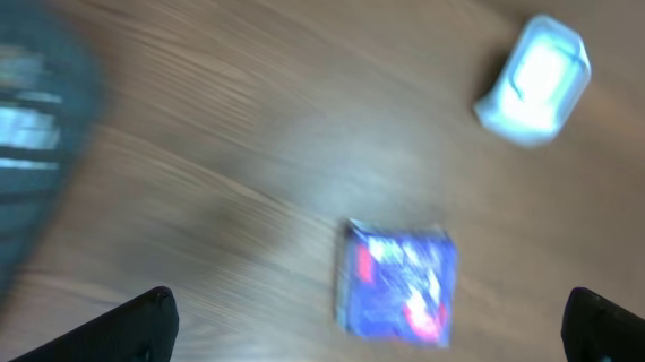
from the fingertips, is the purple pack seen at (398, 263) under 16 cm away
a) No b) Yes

a

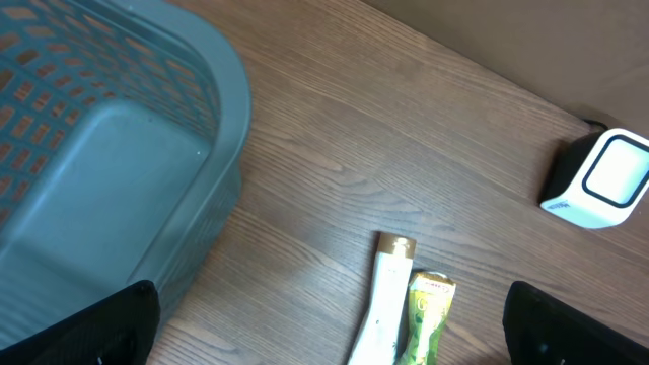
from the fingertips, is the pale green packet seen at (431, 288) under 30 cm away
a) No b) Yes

a

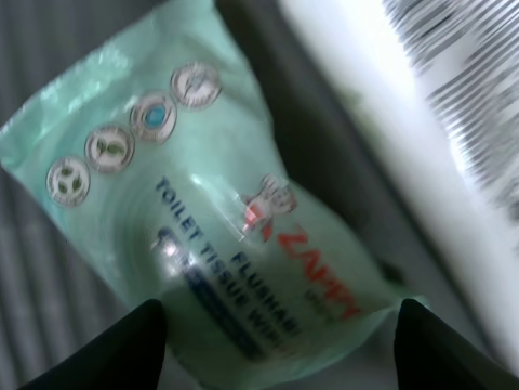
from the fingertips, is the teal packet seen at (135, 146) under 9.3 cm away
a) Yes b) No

a

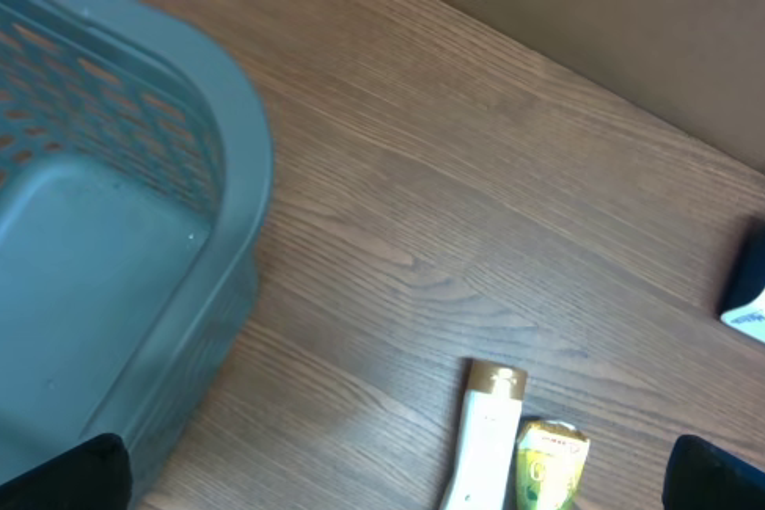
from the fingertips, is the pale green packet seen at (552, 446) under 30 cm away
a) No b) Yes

a

